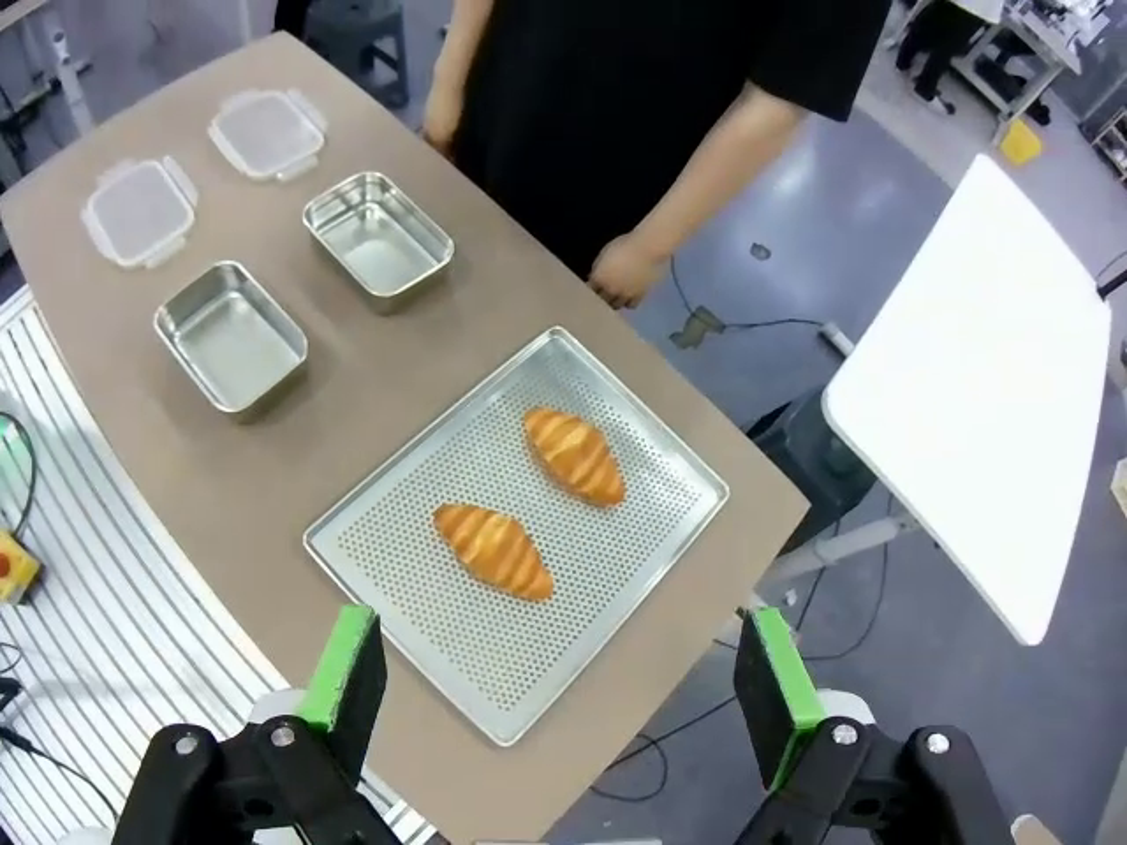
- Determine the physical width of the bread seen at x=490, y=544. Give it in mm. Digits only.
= 69
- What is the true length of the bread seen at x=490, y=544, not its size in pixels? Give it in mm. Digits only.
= 123
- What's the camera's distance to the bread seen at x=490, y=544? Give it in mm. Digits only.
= 636
